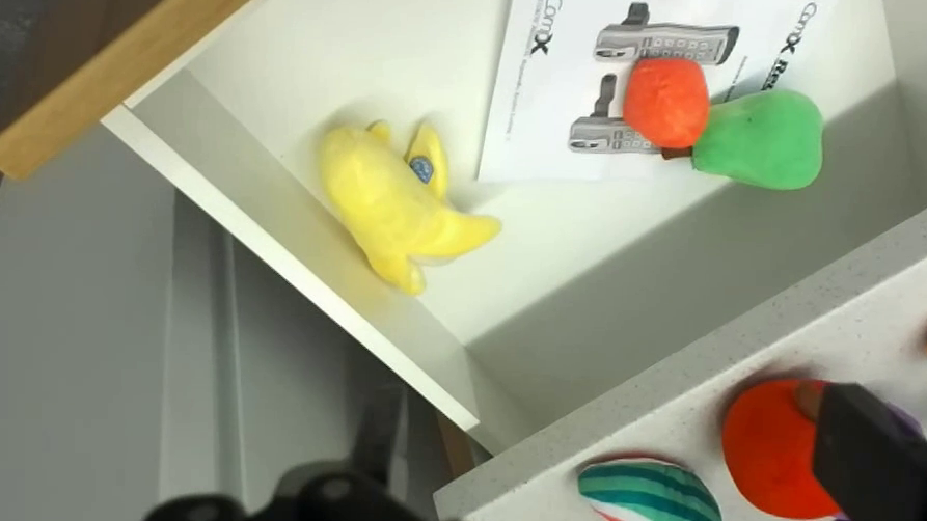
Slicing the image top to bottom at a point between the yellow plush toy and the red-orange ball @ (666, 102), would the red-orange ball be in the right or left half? Right
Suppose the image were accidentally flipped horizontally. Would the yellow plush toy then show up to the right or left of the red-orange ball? Right
